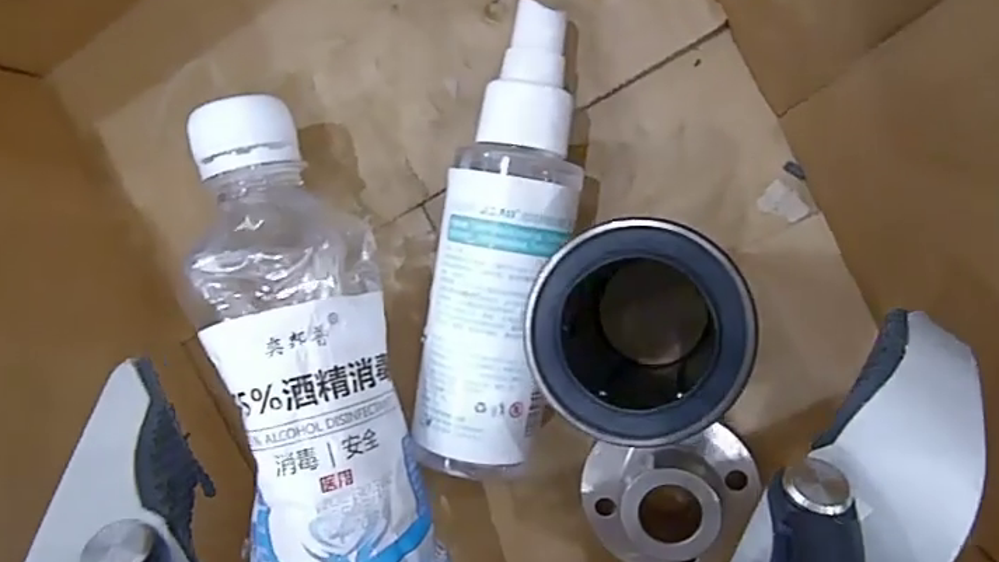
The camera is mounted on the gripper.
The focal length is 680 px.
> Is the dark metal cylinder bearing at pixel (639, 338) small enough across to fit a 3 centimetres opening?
no
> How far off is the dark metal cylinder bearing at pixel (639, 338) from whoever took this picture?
21.7 centimetres or so.
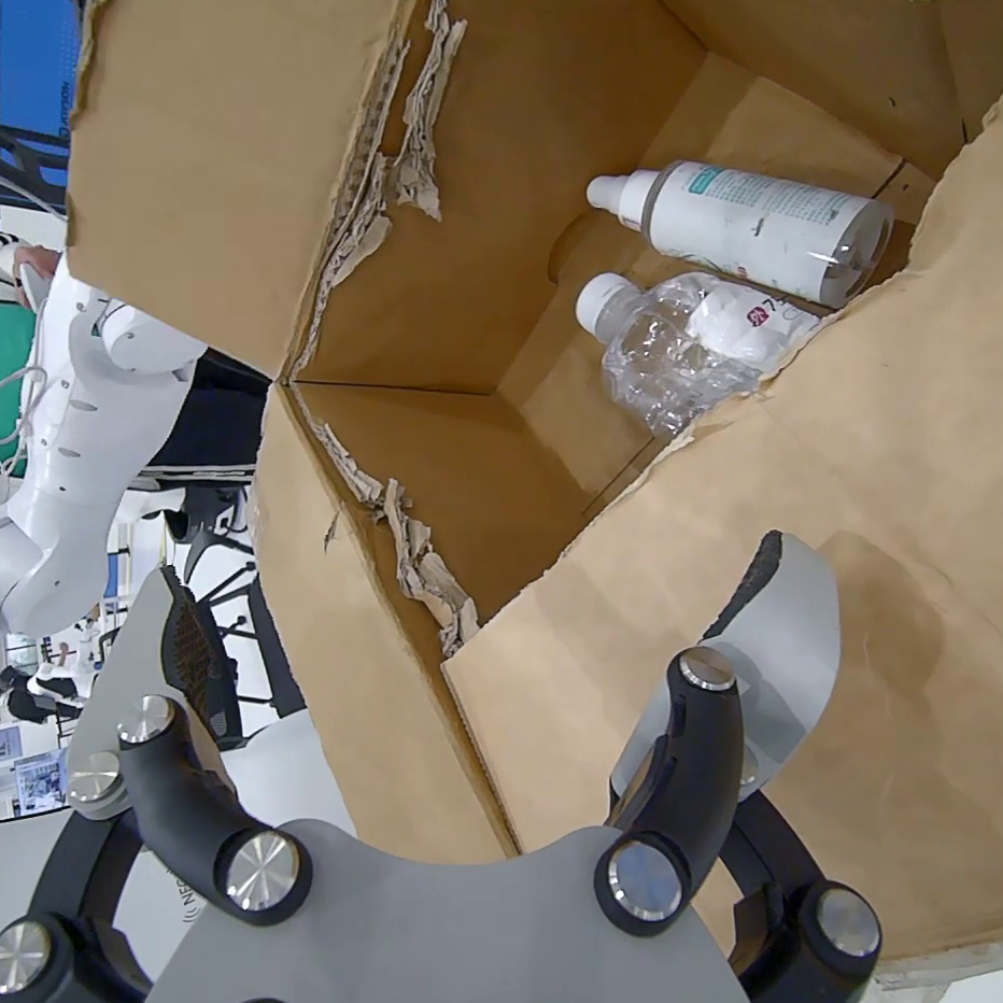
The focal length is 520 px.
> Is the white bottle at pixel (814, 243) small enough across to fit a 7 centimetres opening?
yes
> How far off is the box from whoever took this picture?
21.5 centimetres or so.
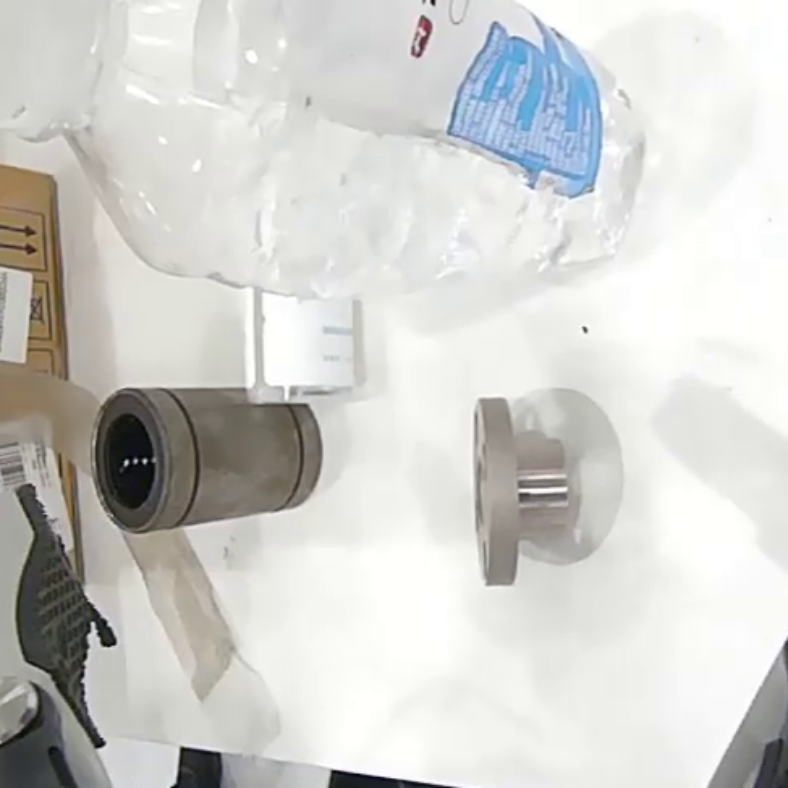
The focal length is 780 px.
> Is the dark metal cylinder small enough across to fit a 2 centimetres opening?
no
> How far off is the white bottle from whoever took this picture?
13.8 centimetres or so.
